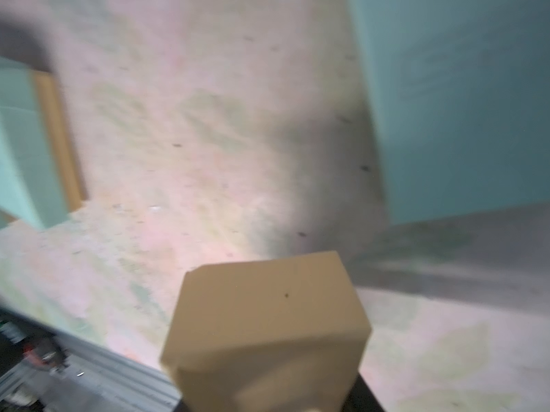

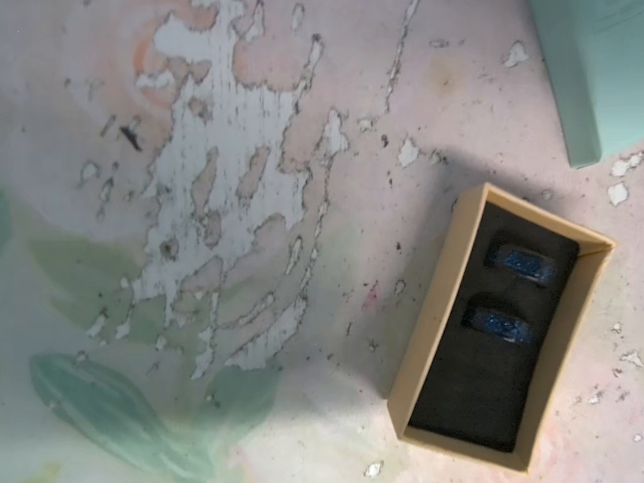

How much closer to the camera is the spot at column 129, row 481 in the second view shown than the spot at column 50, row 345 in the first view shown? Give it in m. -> 0.188 metres.
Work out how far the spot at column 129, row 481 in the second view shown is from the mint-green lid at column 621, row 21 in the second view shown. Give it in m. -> ~0.208 metres.
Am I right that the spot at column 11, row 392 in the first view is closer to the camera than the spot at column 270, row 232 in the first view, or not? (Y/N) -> N.
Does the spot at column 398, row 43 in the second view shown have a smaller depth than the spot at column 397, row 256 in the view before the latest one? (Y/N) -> N.
